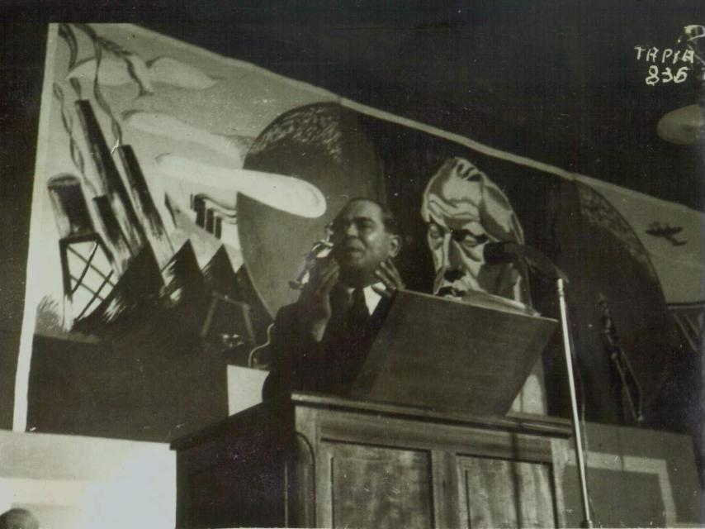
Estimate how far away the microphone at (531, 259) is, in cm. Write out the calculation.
Opposite edges: (484, 256), (565, 274)
Actual size parallel to the image plane ~ 33.3 cm
Size in the image = sqrt((565 - 484)**2 + (274 - 256)**2) = 83 px
Focal length ~ 830 px
Depth = focal length * actual size / size in the image = 830 * 33.3 / 83 = 333.0 cm
